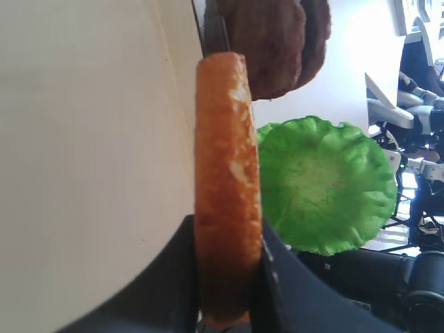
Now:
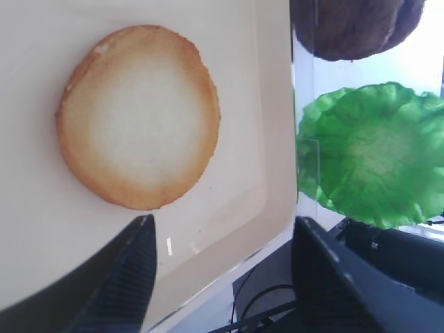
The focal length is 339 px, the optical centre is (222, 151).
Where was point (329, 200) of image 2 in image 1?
hidden
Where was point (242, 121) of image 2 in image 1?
[171, 169]
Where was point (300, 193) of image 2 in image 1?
hidden
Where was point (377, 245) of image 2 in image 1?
[329, 266]
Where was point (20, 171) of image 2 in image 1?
out of view
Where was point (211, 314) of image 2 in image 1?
out of view
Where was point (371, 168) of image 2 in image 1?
[307, 198]
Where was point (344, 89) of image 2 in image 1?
[270, 125]
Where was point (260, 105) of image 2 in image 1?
[189, 150]
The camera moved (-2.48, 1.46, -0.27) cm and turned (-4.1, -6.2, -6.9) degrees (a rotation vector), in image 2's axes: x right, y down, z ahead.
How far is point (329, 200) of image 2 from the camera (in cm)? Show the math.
Match in image 1: hidden, so can't triangulate
Depth ≈ 30.9 cm
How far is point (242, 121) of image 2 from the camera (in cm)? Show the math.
Match in image 1: (171, 169)
Lens distortion: small
Without the rotation = (171, 169) rotated by (4.1, 6.2, 6.9) degrees = (208, 141)
Disparity in x = 208 − 242 = -34 px
Pixels from centre = 208 − 222 = -14 px
Depth = (focal length × move right − pixels from centre × move ahead) / disparity = (339 × (-2.48) − (-14) × (-0.27)) / (-34) = (-840.72 − 3.78) / (-34) = -844.5 / (-34) = 24.8 cm
